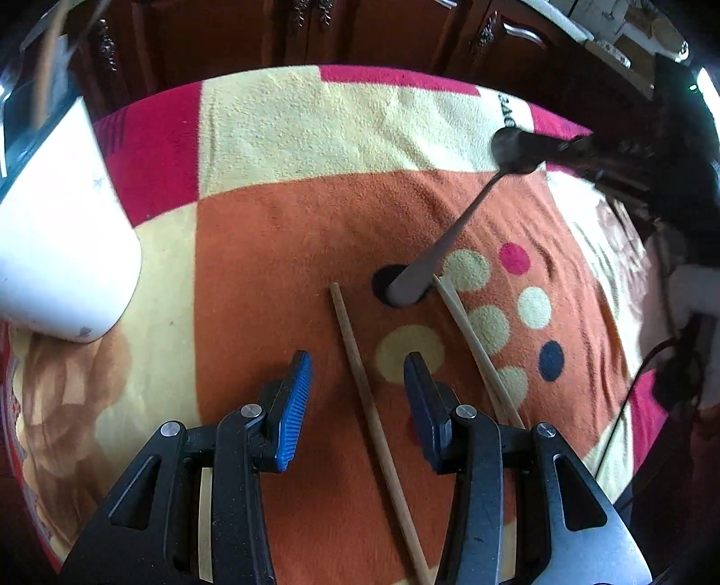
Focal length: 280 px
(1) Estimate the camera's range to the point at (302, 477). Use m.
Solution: Measured from the camera, the point at (302, 477) is 0.111 metres away.
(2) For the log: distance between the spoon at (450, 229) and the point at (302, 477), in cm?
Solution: Measured in 3D, the distance from the spoon at (450, 229) to the point at (302, 477) is 17.4 centimetres.
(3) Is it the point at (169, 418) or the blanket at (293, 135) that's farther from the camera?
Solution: Comparing how far the point at (169, 418) and the blanket at (293, 135) are from the camera, the farther is the blanket at (293, 135).
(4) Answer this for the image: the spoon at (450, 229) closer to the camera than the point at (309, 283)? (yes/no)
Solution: no
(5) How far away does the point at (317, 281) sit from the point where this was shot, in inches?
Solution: Measured from the camera, the point at (317, 281) is 6.0 inches away.
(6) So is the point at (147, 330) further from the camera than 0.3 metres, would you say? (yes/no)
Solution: no
